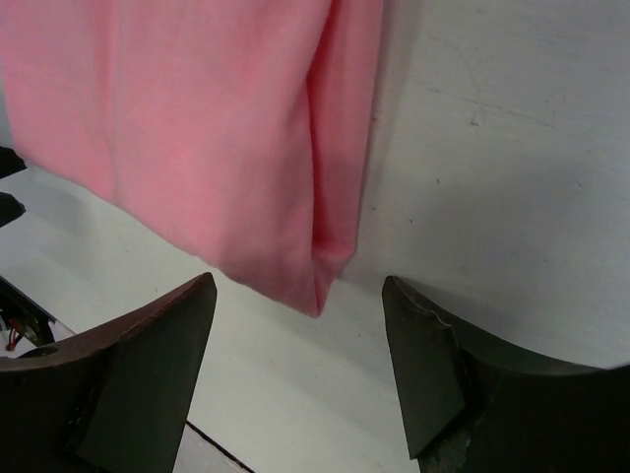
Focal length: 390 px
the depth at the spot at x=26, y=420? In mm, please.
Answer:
55 millimeters
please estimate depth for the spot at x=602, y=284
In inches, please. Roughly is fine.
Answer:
4 inches
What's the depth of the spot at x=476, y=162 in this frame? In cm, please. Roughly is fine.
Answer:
11 centimeters
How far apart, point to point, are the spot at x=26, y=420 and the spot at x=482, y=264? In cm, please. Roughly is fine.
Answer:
12 centimeters
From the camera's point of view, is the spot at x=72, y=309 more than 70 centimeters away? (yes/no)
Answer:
no
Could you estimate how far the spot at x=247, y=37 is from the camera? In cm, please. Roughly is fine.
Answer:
12 centimeters
